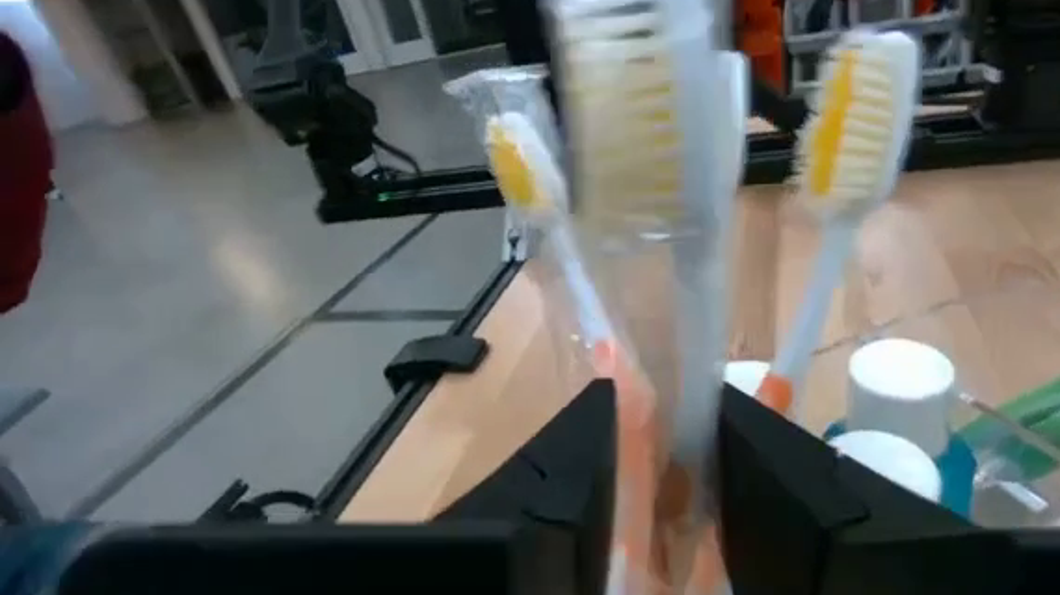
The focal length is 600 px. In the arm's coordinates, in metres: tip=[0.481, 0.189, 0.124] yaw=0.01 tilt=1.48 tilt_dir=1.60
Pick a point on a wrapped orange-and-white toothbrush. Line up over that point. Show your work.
Wrapped orange-and-white toothbrush: pixel (666, 352)
Spot straight below the gripper: (655, 399)
Error right in the picture ≈ 0.004 m
Error up in the picture ≈ -0.009 m, ignoring height (the point only appears above the landing spot because of the viewpoint)
Picture right, in the arm's axes = (cos(yaw), sin(yaw)) = (cos(0.01), sin(0.01)) = (1.000, 0.010)
Picture up, in the arm's axes = (-sin(yaw), cos(yaw)) = (-0.010, 1.000)
Move = error right × picture right + error up × picture up = 0.004 × (1.000, 0.010) + (-0.009) × (-0.010, 1.000) = (0.004, -0.009) m
New position = tip + move = (0.481, 0.189) + (0.004, -0.009) = (0.485, 0.180) m
Length of the move = √(0.004² + (-0.009)²) = 0.010 m
Lined up already (within 0.02 m)? 0.010 < 0.02, so yes
